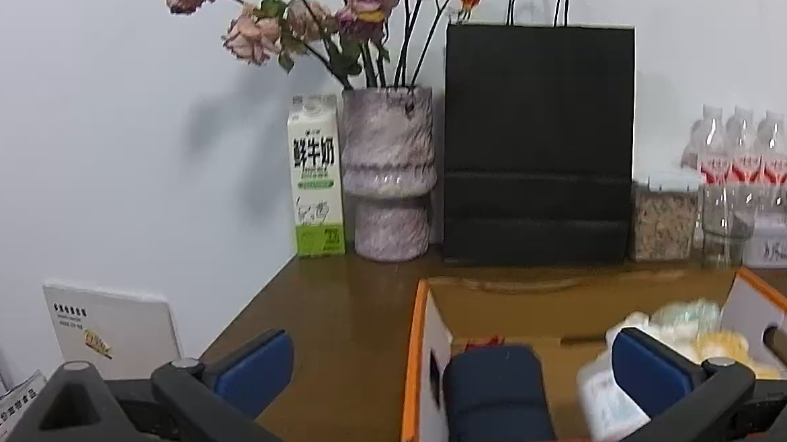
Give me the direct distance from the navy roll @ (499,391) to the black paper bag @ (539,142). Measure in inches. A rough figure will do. My estimate is 16 in.
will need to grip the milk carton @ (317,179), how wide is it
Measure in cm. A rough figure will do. Approximately 7 cm.
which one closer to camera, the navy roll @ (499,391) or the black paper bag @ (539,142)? That would be the navy roll.
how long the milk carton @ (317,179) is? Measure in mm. About 237 mm, I think.
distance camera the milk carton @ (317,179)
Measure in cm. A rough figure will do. The depth is 70 cm.
